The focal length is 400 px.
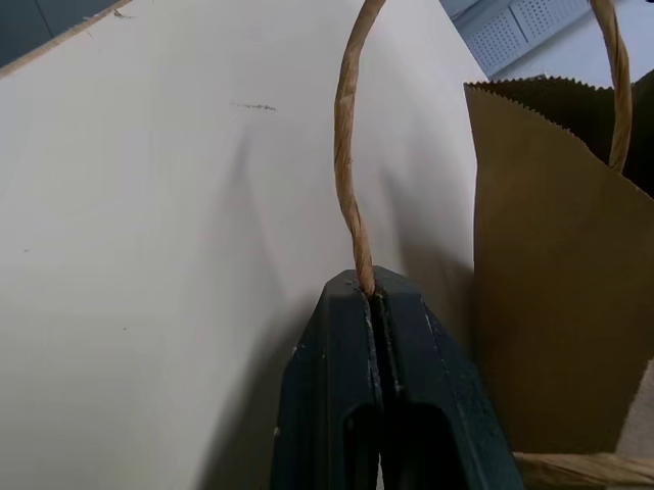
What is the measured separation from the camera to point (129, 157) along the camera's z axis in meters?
0.09

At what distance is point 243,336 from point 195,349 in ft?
0.04

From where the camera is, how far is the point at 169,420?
71 millimetres

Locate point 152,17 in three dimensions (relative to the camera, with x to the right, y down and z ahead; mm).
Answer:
(-46, -62, 110)

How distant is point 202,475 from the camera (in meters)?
0.07

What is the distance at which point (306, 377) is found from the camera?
65mm

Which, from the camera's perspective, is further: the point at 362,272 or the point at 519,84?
the point at 519,84

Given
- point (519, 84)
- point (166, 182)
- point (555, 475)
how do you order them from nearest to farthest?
point (555, 475), point (166, 182), point (519, 84)

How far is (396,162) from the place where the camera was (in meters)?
0.20

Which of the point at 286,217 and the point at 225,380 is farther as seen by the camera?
the point at 286,217

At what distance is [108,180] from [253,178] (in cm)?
4.1

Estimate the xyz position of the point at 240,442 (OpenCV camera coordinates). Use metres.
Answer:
(-0.016, 0.039, 0.079)

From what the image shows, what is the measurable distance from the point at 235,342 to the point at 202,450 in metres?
0.02

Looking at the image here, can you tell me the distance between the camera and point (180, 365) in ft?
0.25

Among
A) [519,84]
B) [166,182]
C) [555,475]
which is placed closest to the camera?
[555,475]

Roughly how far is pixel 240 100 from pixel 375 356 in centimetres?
9.3

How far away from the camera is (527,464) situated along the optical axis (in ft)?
0.22

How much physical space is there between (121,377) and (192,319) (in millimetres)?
17

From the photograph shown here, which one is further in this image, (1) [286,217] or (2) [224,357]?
(1) [286,217]

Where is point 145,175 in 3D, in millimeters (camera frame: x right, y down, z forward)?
(-39, -15, 88)

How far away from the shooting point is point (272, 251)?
107 millimetres

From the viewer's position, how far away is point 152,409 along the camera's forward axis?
0.07m

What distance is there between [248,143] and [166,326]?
63mm
